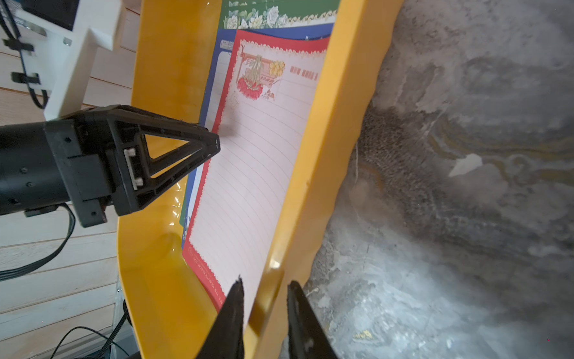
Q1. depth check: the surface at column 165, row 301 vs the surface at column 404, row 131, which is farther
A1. The more distant is the surface at column 165, row 301.

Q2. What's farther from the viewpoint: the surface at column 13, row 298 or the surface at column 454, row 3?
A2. The surface at column 13, row 298 sits farther back.

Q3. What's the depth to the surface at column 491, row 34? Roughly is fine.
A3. Estimated at 10cm.

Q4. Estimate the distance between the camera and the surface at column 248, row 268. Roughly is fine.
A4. It's about 19cm away.

